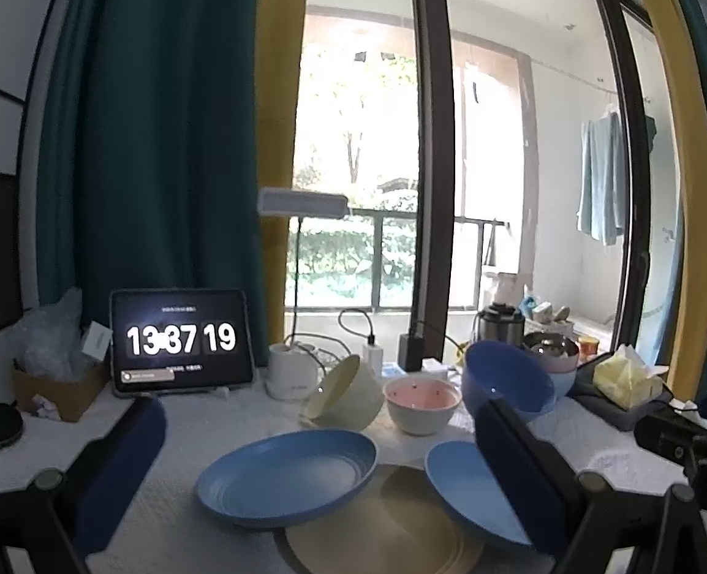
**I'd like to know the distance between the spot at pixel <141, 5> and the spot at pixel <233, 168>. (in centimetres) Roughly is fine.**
40cm

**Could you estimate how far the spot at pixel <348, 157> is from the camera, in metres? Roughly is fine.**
2.18m

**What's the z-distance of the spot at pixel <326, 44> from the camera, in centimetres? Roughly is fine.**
197cm

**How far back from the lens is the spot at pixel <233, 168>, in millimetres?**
586mm

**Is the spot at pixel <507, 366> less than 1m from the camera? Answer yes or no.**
yes

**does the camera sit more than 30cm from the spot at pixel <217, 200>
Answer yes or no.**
yes

